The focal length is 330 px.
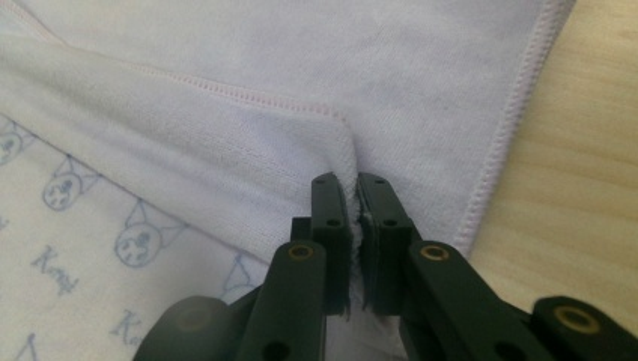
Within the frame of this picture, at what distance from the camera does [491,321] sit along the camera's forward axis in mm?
50

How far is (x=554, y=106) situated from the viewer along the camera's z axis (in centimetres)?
11.9

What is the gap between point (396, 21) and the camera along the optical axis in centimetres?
12.9

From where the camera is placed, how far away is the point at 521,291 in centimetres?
9.8

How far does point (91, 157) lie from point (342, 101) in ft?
0.405

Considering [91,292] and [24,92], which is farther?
[24,92]

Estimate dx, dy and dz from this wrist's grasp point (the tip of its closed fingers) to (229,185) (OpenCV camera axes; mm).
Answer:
(-41, -4, 7)

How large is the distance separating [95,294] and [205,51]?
120 mm

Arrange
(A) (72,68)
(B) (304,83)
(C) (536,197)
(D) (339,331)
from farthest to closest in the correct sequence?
(A) (72,68)
(B) (304,83)
(C) (536,197)
(D) (339,331)

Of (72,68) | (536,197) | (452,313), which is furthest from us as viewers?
(72,68)

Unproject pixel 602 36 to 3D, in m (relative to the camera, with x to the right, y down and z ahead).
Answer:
(0.111, -0.056, 0.127)

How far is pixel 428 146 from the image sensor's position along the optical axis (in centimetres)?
9.9

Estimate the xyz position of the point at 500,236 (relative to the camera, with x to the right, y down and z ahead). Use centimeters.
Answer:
(5.7, 1.8, 10.1)

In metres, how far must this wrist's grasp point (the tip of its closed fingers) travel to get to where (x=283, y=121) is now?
0.035

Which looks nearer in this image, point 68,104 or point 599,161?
point 599,161

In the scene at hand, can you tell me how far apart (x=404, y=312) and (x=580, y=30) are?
0.135m

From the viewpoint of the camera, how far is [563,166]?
0.110 metres

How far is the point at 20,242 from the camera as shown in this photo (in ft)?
0.468

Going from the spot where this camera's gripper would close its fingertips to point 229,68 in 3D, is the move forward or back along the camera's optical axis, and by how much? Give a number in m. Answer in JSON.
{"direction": "forward", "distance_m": 0.047}

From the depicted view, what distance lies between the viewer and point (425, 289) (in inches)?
2.38

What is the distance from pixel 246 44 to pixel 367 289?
13.2 centimetres

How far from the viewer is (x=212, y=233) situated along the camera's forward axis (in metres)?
0.112

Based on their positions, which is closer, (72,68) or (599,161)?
(599,161)

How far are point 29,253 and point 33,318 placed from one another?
0.034 metres

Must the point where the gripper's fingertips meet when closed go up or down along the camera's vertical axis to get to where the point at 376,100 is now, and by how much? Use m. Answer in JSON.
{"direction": "up", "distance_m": 0.035}

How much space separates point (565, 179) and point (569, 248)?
0.023 meters

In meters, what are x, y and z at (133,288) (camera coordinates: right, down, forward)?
(-0.064, 0.037, 0.111)
